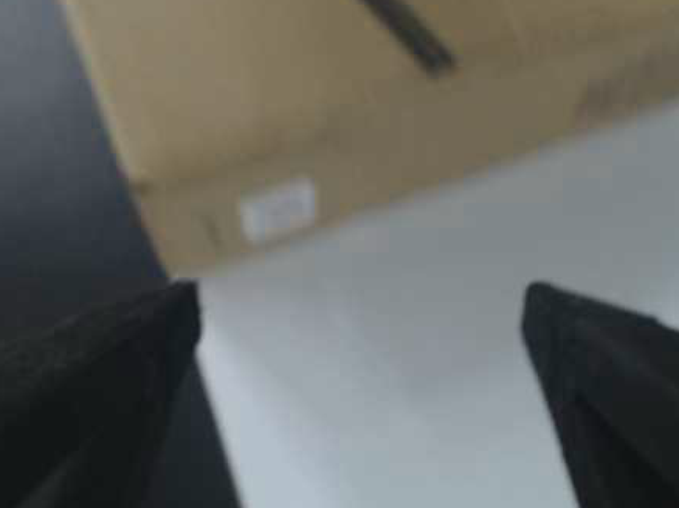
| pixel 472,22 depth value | 26.0cm |
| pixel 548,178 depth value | 37.1cm |
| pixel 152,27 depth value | 25.4cm |
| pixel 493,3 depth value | 26.2cm |
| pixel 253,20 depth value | 25.6cm |
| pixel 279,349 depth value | 35.3cm |
